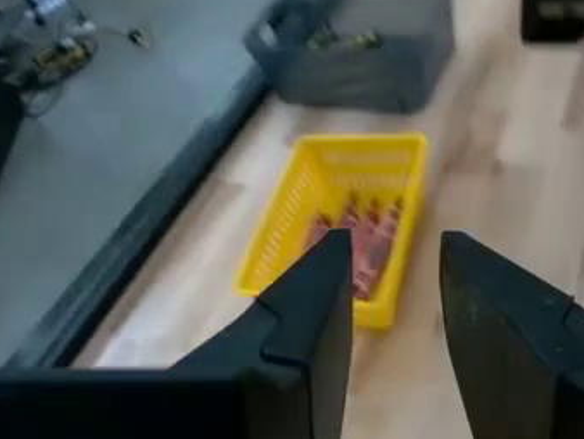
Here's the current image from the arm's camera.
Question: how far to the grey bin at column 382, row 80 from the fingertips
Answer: 420 mm.

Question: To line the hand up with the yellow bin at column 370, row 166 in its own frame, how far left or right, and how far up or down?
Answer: Right 8 mm, then down 113 mm.

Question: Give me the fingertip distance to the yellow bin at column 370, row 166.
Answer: 361 mm.

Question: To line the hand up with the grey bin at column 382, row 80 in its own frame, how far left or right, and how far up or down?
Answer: Right 21 mm, then down 55 mm.

